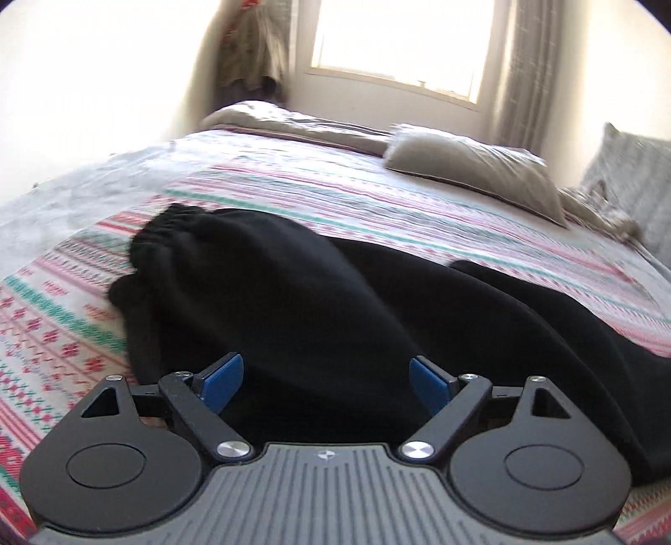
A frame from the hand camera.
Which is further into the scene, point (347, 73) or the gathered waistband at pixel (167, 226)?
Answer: point (347, 73)
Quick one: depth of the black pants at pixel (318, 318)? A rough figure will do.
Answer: 17 cm
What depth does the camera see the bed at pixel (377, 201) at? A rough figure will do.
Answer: 54 cm
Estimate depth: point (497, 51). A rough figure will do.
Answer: 174 cm
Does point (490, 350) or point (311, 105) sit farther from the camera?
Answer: point (311, 105)
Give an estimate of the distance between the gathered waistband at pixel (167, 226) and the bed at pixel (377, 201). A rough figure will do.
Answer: 40 cm
